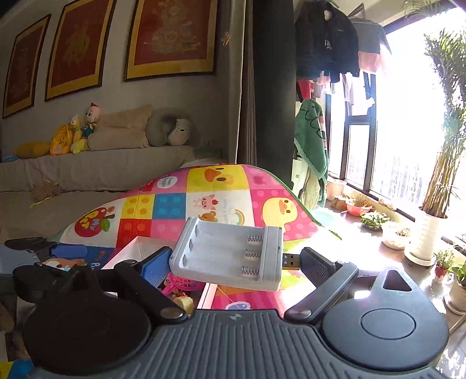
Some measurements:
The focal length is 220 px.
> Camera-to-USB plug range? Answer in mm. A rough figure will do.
125
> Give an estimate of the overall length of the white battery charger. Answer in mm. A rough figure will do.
65
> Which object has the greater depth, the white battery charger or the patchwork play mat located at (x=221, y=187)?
patchwork play mat
